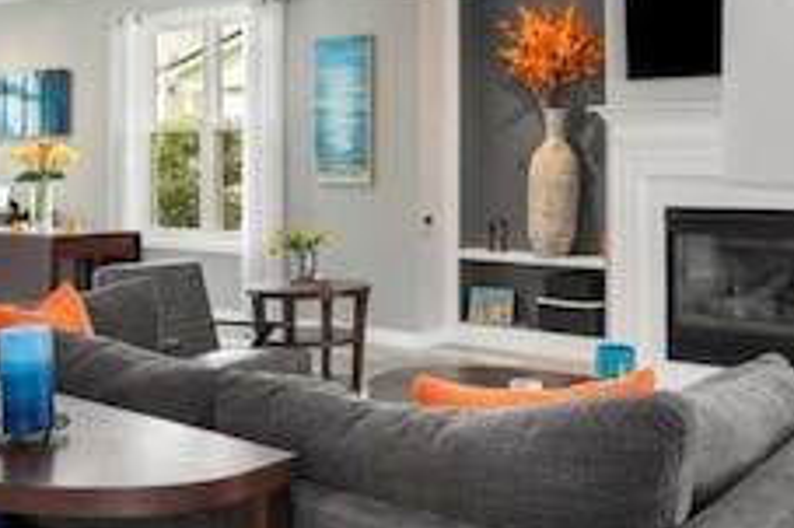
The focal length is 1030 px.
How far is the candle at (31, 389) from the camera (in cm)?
153.5
